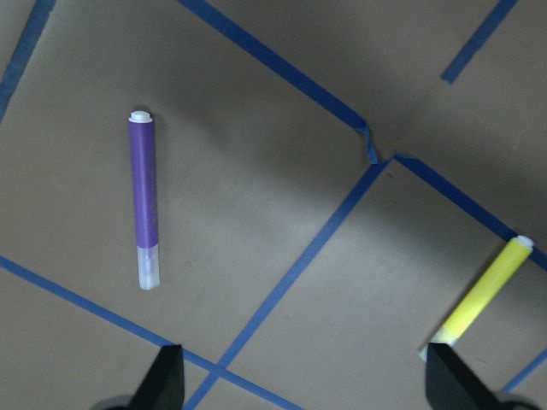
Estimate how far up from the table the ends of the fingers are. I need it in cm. The drop is 14.8 cm.
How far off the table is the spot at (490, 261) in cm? Its height is 0.0 cm.
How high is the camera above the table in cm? It's 27.7 cm up.
